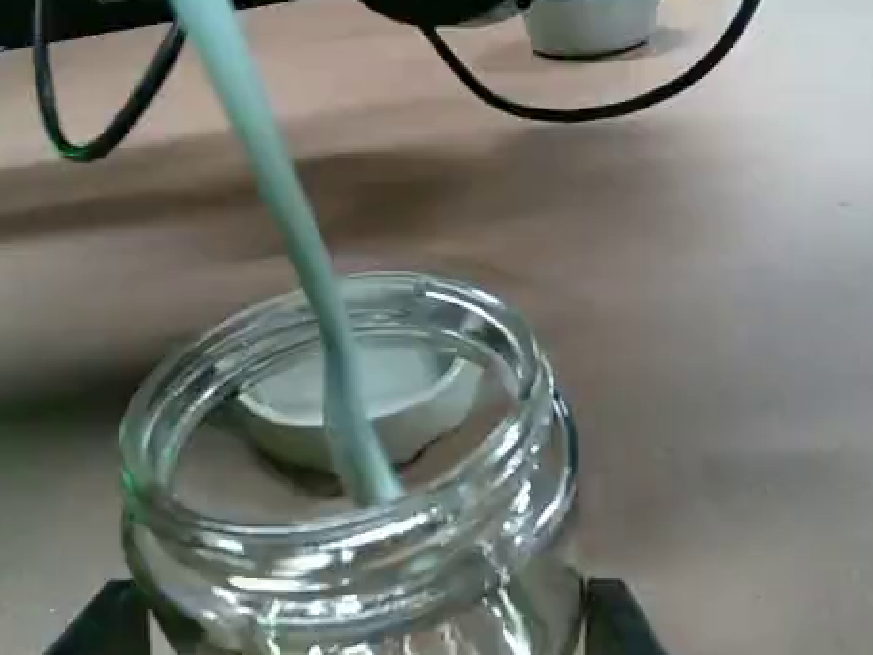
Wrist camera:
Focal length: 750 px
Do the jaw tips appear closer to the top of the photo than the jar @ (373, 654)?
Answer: Yes.
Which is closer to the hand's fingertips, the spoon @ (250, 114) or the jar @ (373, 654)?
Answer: The closer one is the jar.
